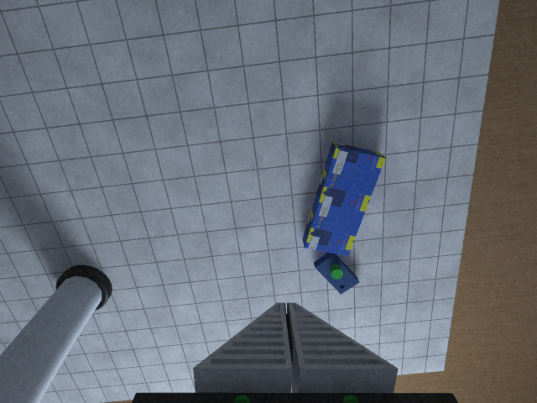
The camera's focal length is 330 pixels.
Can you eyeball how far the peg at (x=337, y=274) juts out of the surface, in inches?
0.6 inches.

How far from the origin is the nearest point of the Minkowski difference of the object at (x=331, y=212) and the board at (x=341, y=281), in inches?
0.4 inches.

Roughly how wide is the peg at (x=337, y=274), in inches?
0.8 inches.

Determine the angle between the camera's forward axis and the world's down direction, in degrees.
24 degrees.

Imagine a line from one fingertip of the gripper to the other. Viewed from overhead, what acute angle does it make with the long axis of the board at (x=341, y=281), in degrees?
49 degrees.

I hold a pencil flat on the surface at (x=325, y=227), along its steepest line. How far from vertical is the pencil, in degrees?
90 degrees.

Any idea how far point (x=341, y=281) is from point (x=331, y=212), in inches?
5.8 inches.

